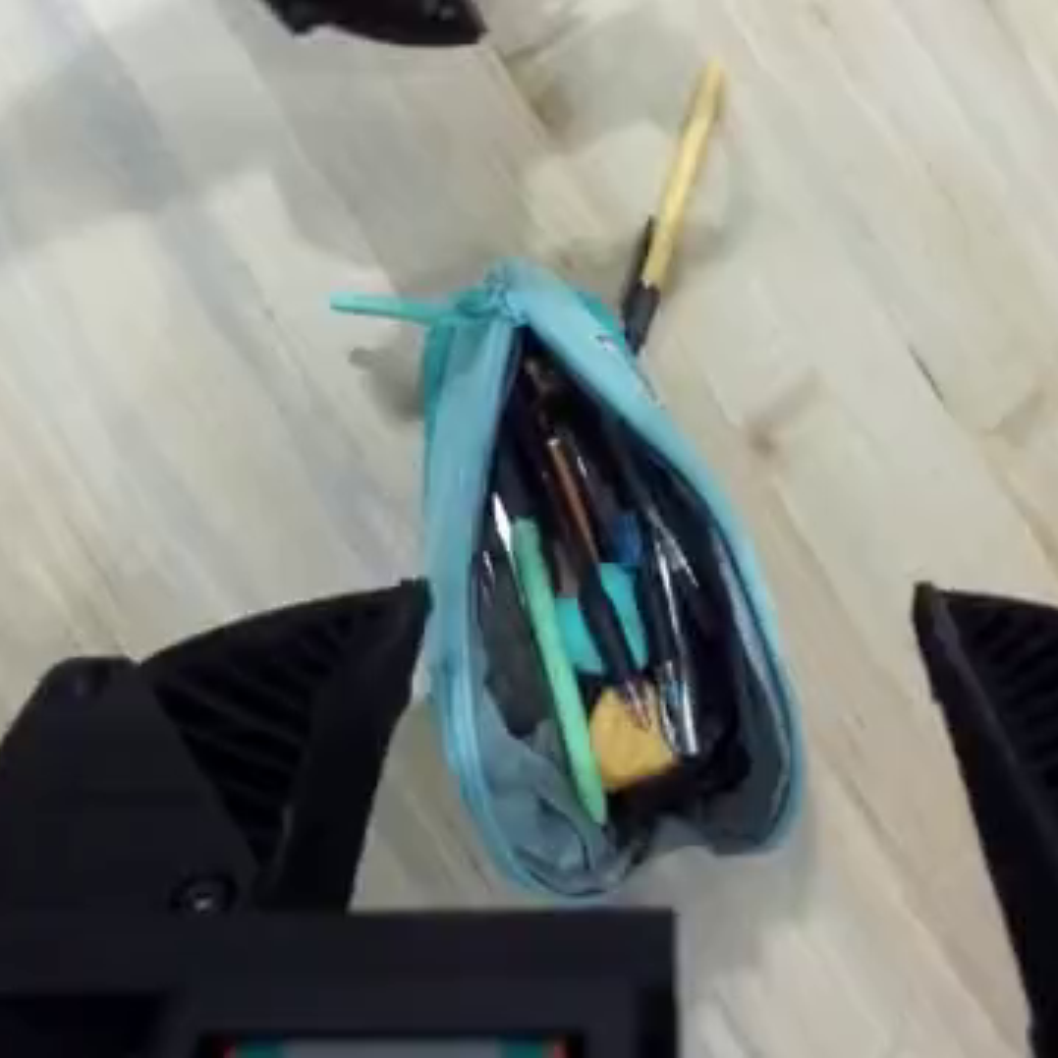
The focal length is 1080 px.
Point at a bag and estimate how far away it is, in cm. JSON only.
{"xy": [567, 856], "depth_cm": 36.1}
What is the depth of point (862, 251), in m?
0.48
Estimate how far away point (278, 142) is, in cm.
43.6
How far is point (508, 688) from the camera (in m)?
0.40
